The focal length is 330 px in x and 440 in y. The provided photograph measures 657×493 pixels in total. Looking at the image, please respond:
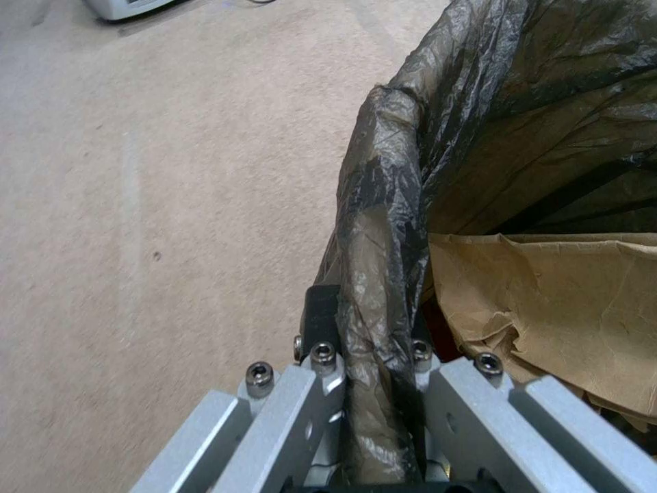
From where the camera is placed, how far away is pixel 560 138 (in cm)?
20.3

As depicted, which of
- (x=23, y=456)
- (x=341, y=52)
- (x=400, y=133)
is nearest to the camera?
(x=400, y=133)

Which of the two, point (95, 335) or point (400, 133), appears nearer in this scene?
point (400, 133)

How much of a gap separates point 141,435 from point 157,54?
3.180 ft

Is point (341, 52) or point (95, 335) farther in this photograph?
point (341, 52)

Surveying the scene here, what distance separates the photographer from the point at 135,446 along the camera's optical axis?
19.80 inches

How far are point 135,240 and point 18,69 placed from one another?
963mm

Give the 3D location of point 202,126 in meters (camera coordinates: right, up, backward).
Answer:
(-0.325, 0.244, -0.879)

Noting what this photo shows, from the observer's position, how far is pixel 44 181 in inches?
34.18

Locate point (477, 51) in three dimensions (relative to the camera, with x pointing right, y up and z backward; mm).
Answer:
(76, 75, -167)

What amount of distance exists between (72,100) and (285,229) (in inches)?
34.46

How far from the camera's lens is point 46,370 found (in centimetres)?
58.8

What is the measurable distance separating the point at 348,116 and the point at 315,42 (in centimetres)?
30.4

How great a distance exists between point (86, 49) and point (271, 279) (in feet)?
3.70

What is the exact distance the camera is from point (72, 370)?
0.58 m

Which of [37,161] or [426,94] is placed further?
[37,161]

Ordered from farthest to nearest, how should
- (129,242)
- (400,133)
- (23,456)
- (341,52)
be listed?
(341,52) → (129,242) → (23,456) → (400,133)

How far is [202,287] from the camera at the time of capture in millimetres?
630

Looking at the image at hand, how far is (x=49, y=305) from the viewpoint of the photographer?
0.66m

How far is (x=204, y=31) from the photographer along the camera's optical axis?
1141 millimetres

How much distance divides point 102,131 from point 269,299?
716 mm

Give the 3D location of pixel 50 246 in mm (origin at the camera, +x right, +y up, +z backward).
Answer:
(-618, 6, -744)

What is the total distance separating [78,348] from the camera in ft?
1.97
